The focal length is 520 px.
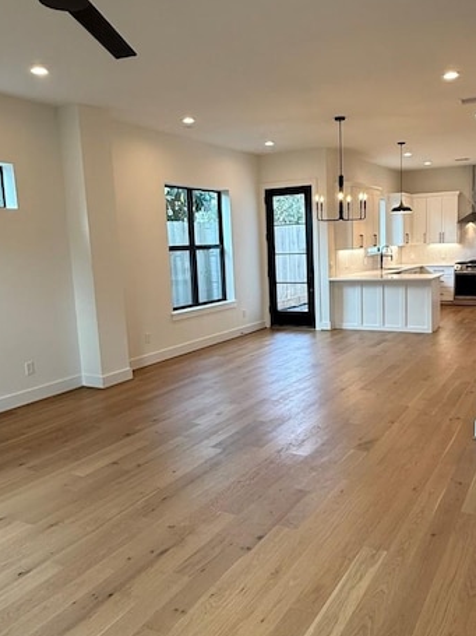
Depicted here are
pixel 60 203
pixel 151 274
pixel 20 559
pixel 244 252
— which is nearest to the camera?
pixel 20 559

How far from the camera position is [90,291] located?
553cm

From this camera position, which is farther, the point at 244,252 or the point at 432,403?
the point at 244,252

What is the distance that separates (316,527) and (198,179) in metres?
5.55

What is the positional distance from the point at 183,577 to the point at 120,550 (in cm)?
41

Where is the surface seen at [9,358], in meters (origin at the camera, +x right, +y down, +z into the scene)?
(-2.13, 0.38, 5.04)

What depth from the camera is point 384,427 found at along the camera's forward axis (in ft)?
12.8

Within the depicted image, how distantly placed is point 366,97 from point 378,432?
332 cm

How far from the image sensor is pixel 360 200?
7.58m

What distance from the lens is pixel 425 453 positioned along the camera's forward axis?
11.1 ft

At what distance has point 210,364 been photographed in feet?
21.0

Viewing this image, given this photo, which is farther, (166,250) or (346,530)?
(166,250)

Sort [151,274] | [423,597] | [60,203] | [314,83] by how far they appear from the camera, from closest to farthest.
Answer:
[423,597] < [314,83] < [60,203] < [151,274]

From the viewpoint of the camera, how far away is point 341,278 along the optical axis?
26.1 ft

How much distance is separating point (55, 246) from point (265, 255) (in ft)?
12.9

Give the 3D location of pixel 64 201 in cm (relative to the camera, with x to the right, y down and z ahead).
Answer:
(-176, -119, 550)

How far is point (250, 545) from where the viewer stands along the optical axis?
2.49m

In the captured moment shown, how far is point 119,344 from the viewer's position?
579 centimetres

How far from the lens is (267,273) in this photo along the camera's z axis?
8.62 meters

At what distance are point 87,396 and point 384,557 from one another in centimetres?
376

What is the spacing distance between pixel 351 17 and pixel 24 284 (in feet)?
12.2

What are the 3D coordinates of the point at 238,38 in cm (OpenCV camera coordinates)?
(2, -191, 356)

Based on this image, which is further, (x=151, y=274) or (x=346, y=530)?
(x=151, y=274)
